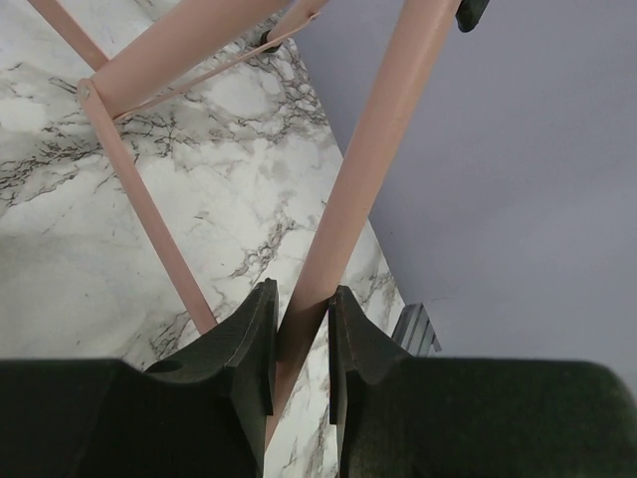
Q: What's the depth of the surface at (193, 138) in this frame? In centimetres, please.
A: 28.9 centimetres
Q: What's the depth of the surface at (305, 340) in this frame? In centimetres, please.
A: 13.1 centimetres
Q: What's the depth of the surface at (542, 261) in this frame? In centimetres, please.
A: 48.6 centimetres
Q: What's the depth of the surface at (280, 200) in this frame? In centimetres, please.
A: 36.3 centimetres
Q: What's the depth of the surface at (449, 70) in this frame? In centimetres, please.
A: 42.7 centimetres
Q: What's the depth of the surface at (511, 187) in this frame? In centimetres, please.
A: 46.0 centimetres
